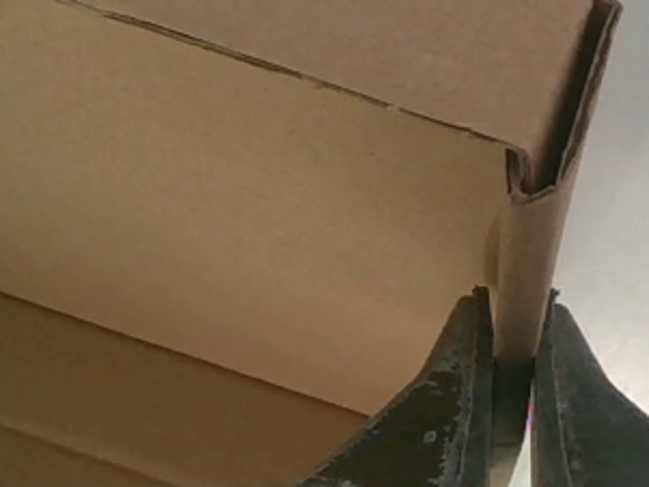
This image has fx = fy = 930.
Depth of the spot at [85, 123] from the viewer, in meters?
0.175m
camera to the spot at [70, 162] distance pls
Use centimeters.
18.5cm
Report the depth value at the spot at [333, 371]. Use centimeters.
20.8cm
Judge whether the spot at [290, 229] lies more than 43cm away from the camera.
No
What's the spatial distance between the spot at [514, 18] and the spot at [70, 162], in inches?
4.1in
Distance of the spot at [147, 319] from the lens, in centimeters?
22.2cm
